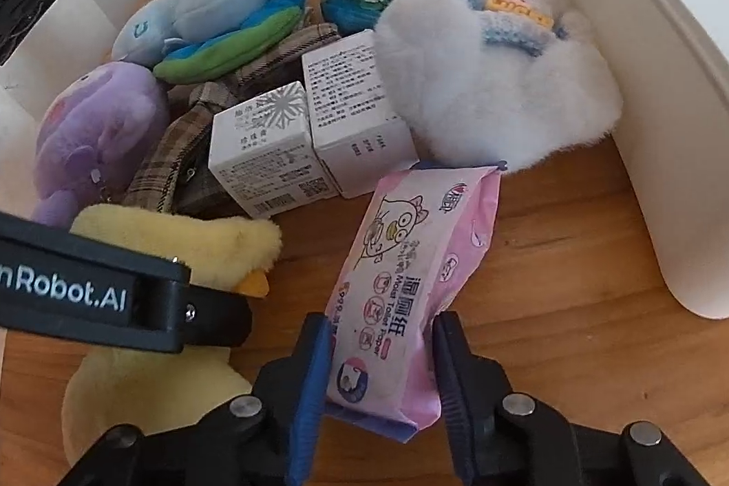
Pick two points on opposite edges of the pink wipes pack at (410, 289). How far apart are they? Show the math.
True size ≈ 3.4 cm
Edges: (341, 270), (453, 302)
Size in pixels = sqrt((453 - 341)^2 + (302 - 270)^2) = 116 px
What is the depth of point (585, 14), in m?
0.132
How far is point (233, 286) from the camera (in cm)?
12.6
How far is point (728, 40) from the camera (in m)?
0.162
